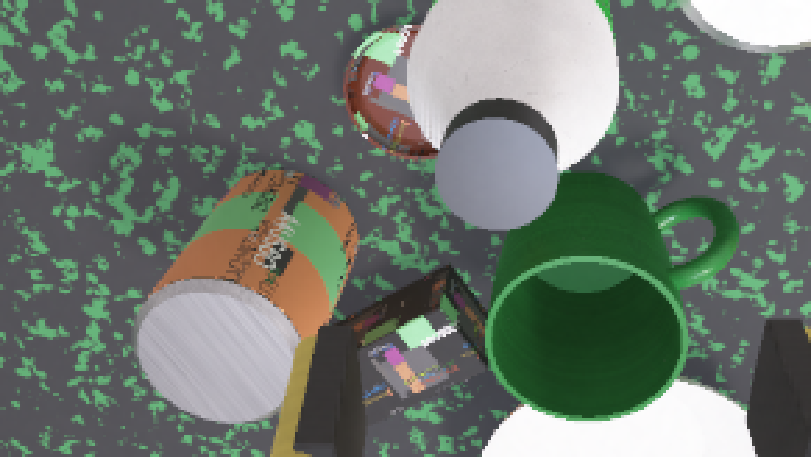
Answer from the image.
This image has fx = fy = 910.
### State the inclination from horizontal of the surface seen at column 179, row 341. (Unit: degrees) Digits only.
0

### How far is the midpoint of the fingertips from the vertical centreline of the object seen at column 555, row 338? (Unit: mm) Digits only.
124

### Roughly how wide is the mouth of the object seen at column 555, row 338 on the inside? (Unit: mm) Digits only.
79

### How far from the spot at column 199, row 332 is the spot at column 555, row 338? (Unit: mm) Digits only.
167

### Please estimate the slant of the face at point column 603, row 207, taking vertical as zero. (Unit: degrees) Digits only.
4

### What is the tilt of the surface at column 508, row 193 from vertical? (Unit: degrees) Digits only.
90

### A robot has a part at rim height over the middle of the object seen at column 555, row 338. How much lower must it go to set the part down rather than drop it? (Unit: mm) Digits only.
89

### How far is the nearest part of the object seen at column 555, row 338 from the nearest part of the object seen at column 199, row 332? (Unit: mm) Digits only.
73

